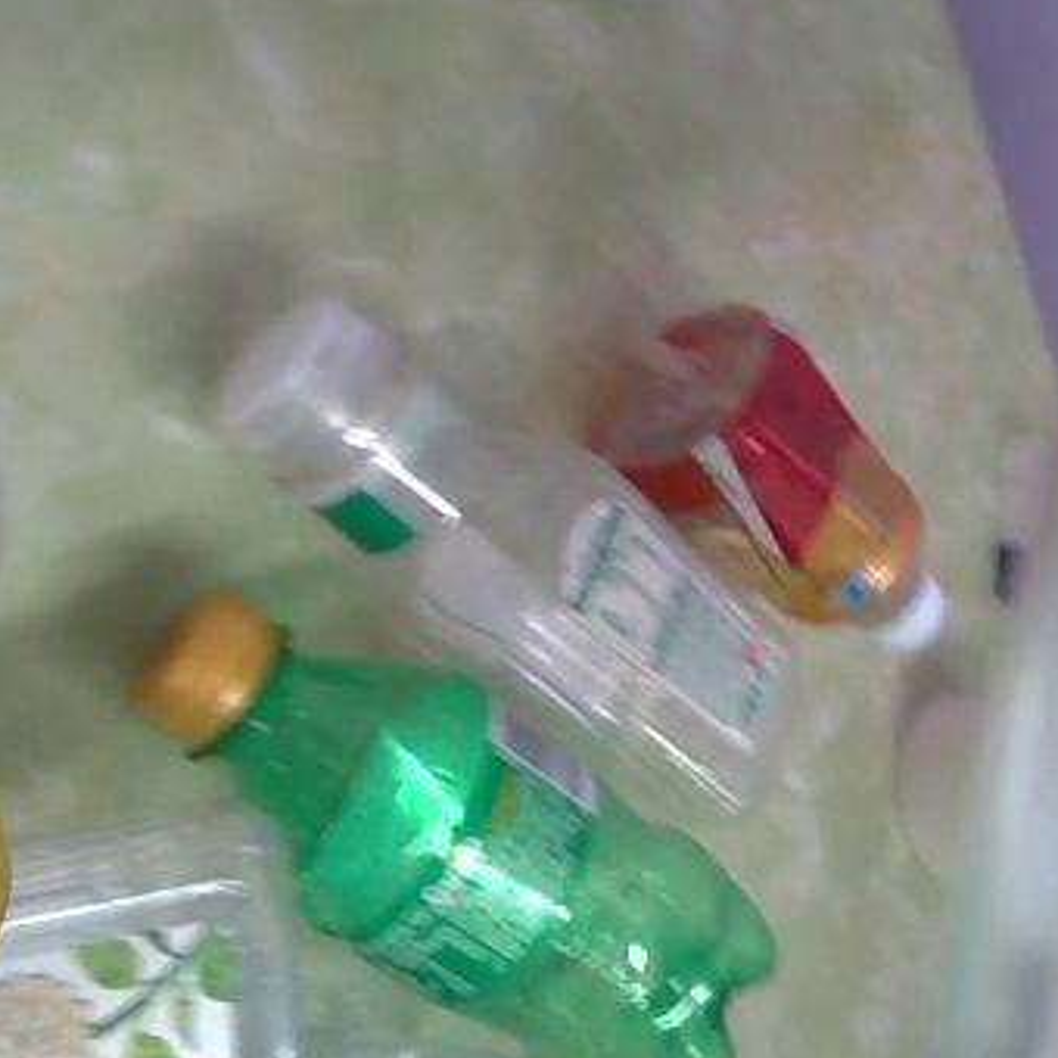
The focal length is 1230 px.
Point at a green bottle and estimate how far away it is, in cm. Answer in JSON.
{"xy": [455, 844], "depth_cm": 24.3}
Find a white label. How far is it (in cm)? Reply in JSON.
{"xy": [630, 574], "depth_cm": 28.6}
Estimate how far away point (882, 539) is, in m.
0.366
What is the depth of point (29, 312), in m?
0.259
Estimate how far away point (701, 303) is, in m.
0.420
